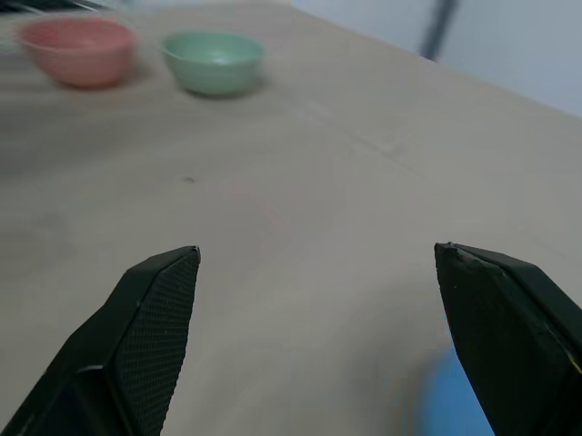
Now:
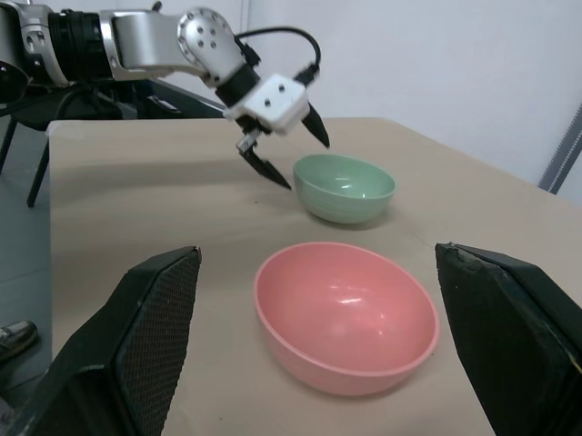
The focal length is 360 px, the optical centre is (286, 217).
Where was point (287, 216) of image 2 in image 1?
[165, 94]
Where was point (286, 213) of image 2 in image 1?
[164, 92]
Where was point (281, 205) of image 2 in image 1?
[159, 86]
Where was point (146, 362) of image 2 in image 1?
on the gripper
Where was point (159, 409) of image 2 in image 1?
on the gripper
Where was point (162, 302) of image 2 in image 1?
on the gripper
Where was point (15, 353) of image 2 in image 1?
out of view
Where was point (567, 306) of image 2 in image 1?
on the gripper
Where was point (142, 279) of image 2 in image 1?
on the gripper
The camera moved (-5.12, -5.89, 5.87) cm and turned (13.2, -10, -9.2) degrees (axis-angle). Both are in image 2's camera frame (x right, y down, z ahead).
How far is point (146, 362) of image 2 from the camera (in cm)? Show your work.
In image 1: it moves with the camera, so can't triangulate
Depth ≈ 6.6 cm
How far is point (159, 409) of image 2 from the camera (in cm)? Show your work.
In image 1: it moves with the camera, so can't triangulate
Depth ≈ 7.1 cm
